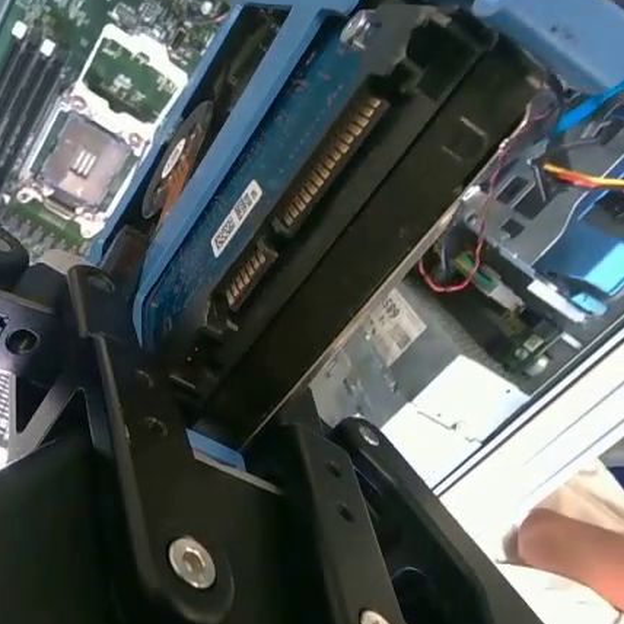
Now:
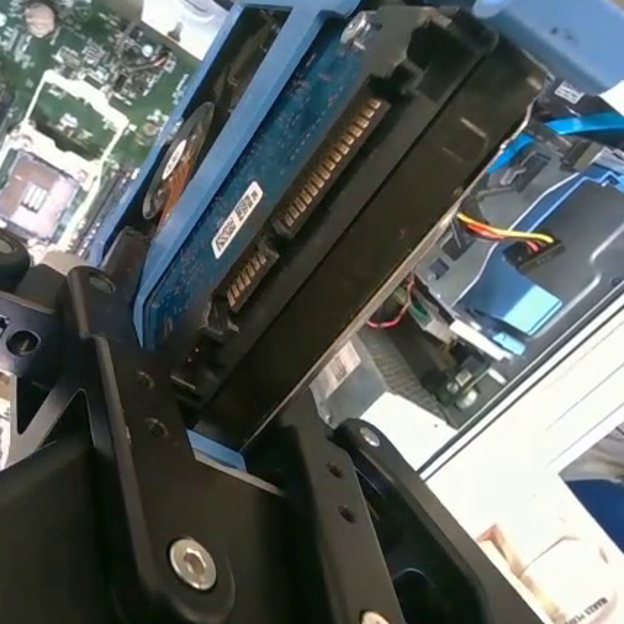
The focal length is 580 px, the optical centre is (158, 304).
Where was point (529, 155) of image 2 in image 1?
[614, 106]
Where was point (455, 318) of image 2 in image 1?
[534, 277]
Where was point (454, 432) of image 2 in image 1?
[525, 398]
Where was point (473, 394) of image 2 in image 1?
[543, 360]
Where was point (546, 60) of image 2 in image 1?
on the gripper
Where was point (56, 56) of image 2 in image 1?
[112, 13]
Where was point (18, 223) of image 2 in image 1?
[66, 190]
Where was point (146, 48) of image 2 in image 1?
[205, 5]
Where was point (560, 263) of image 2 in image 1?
out of view
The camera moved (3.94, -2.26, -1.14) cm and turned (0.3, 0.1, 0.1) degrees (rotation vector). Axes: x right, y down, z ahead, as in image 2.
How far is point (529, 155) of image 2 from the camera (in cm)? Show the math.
Match in image 1: (614, 106)
Lens distortion: too large to triangulate
Depth ≈ 32.7 cm
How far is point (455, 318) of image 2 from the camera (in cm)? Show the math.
Match in image 1: (534, 277)
Lens distortion: small
Without the rotation = (534, 277) rotated by (-0.3, -0.1, -0.1) degrees = (532, 279)
Parallax in x = 532 - 455 = 77 px
Pixels from centre = 532 - 158 = 374 px
Depth = (focal length · move right - pixels from centre · move ahead) / parallax = (580 · 3.94 - 374 · (-1.14)) / 77 = (2285.2 - (-426.36)) / 77 = 2711.56 / 77 = 35.2 cm
